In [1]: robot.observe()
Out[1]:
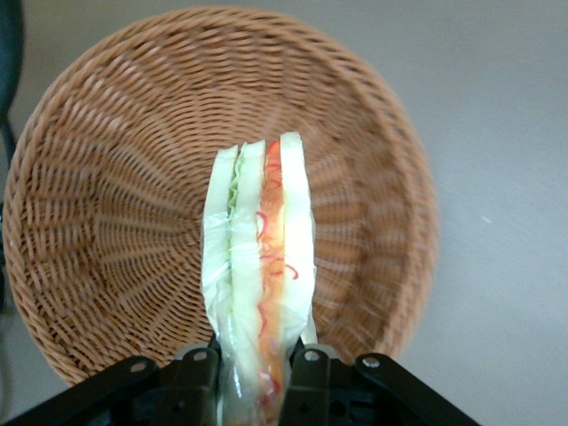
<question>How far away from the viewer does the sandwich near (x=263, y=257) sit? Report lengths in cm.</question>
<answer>From the viewpoint of this photo, the sandwich near (x=263, y=257) is 14.1 cm away.</answer>
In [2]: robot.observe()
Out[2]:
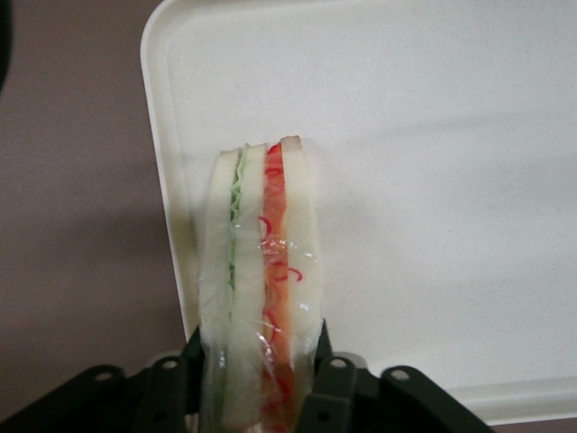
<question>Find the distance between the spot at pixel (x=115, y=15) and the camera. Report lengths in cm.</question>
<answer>From where the picture was taken, the spot at pixel (x=115, y=15) is about 19.3 cm away.</answer>
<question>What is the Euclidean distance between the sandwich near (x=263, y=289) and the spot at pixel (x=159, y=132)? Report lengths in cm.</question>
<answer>Taking depth into account, the sandwich near (x=263, y=289) and the spot at pixel (x=159, y=132) are 11.9 cm apart.</answer>
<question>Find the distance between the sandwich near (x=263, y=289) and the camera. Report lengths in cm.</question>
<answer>In this image, the depth of the sandwich near (x=263, y=289) is roughly 13.3 cm.</answer>
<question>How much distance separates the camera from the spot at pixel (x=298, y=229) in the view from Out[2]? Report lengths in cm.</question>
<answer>Seen from the camera, the spot at pixel (x=298, y=229) in the view from Out[2] lies at a depth of 14.6 cm.</answer>
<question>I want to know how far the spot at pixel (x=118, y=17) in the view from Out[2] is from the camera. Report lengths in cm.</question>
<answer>The spot at pixel (x=118, y=17) in the view from Out[2] appears at a camera distance of 19.3 cm.</answer>
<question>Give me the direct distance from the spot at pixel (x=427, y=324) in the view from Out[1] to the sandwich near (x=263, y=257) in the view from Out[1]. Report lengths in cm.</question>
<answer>From the spot at pixel (x=427, y=324) in the view from Out[1] to the sandwich near (x=263, y=257) in the view from Out[1] it is 18.8 cm.</answer>
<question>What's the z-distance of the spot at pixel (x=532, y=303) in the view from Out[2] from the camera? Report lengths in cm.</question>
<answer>Seen from the camera, the spot at pixel (x=532, y=303) in the view from Out[2] lies at a depth of 21.6 cm.</answer>
